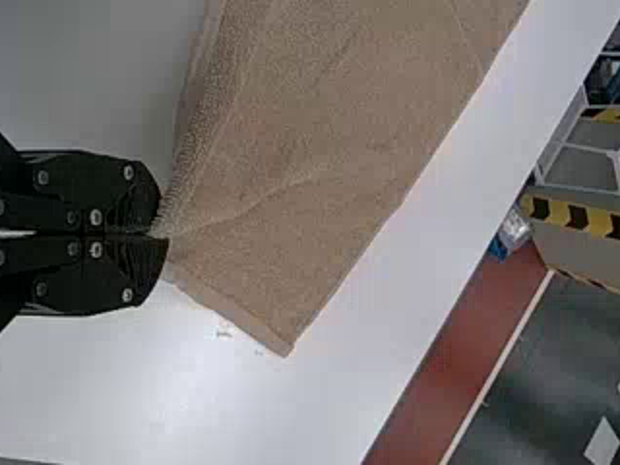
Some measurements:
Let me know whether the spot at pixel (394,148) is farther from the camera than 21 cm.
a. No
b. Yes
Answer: b
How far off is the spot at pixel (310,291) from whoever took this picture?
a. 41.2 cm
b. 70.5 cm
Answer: a
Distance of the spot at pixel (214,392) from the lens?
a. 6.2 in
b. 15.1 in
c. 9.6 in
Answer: b
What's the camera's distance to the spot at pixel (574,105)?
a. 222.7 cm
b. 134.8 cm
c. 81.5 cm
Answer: a
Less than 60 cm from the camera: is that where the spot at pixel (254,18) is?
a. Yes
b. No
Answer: a
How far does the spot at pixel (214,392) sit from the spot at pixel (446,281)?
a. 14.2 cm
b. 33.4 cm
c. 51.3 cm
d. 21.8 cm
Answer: b
